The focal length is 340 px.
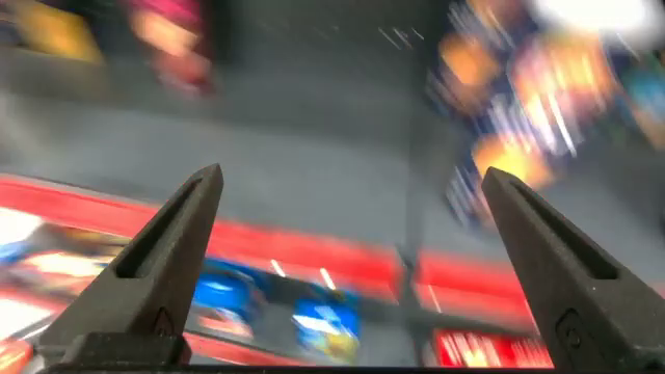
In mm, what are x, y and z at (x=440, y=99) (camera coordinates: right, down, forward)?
(149, -122, 470)

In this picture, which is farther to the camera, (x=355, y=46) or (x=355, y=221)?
(x=355, y=46)

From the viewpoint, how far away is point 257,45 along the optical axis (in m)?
0.518

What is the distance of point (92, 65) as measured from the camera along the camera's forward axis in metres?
0.517

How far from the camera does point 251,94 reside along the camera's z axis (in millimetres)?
479

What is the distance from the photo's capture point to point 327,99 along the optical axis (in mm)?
480

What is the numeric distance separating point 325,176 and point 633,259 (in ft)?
0.978

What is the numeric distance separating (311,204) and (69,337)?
0.969 feet

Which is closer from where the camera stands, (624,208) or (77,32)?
(624,208)

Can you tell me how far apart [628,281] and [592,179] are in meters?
0.366

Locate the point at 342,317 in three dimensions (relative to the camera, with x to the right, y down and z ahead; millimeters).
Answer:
(16, 199, 522)

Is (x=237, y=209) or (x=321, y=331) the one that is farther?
(x=321, y=331)

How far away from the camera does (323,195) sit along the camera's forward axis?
363 millimetres

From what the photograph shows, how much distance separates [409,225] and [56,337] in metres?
0.308

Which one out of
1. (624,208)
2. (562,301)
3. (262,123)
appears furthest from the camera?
(262,123)

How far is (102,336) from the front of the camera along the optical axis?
2.32 inches

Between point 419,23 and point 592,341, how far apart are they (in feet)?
1.542

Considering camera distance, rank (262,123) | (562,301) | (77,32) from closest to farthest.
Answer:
(562,301)
(262,123)
(77,32)

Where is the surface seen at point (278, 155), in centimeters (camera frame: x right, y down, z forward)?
(-6.2, -3.8, 40.1)

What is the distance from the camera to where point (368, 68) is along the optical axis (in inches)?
20.31

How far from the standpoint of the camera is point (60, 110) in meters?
0.442

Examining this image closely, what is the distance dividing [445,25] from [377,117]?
0.504 ft

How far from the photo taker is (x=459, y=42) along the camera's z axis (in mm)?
405
